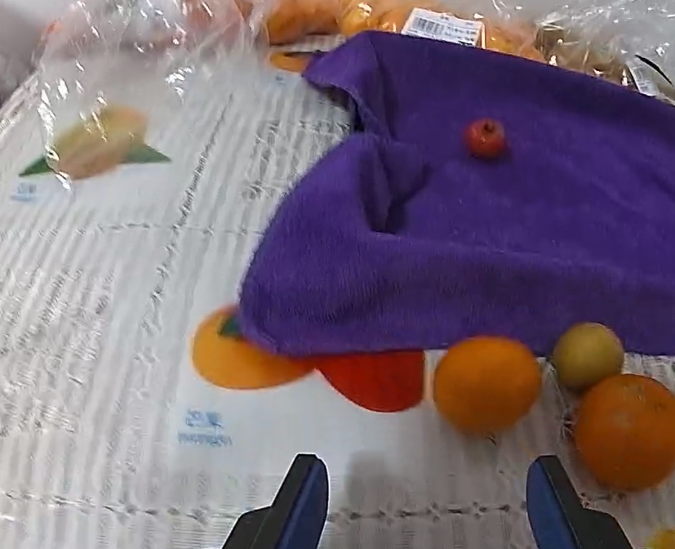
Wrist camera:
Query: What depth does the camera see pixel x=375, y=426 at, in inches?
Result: Depth: 6.2 inches.
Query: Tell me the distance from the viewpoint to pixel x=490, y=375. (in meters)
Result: That's 0.145 meters.
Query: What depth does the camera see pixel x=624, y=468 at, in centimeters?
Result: Looks like 13.1 centimeters.
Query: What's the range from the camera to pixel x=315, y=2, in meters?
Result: 0.375 meters, roughly.
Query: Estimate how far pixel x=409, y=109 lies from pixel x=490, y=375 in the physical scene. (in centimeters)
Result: roughly 19.6 centimeters
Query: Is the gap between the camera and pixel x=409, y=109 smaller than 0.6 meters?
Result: Yes
